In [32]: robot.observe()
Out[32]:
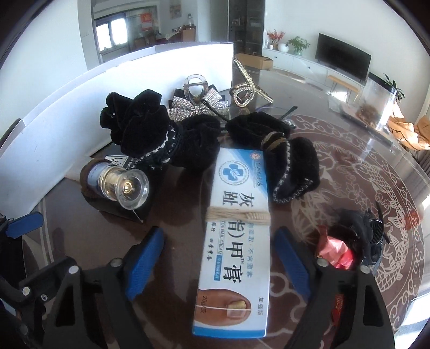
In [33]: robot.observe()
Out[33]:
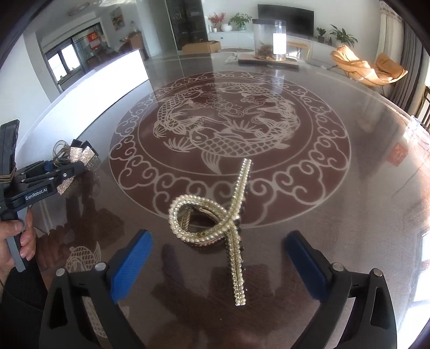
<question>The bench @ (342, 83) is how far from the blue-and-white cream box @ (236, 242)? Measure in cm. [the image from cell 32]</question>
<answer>As the crow flies, the blue-and-white cream box @ (236, 242) to the bench @ (342, 83) is 262.2 cm.</answer>
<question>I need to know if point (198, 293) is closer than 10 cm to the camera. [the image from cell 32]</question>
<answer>yes</answer>
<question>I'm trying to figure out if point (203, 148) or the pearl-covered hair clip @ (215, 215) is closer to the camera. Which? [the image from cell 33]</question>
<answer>Of point (203, 148) and the pearl-covered hair clip @ (215, 215), the one in front from the camera's view is the pearl-covered hair clip @ (215, 215).</answer>
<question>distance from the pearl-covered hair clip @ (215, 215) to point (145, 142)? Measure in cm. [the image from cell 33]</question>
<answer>The pearl-covered hair clip @ (215, 215) and point (145, 142) are 14.6 cm apart.</answer>
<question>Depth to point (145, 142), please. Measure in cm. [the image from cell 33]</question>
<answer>Relative to the camera, point (145, 142) sits at a depth of 19.6 cm.</answer>
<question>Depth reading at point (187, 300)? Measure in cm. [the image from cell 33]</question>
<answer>Point (187, 300) appears at a camera distance of 9.7 cm.</answer>
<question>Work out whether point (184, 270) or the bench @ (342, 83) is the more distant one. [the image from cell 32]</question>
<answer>Seen from the camera, of point (184, 270) and the bench @ (342, 83) the further one is the bench @ (342, 83).</answer>
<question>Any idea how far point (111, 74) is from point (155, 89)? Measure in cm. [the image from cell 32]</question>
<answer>Measured point to point, point (111, 74) and point (155, 89) are 7.0 cm apart.</answer>
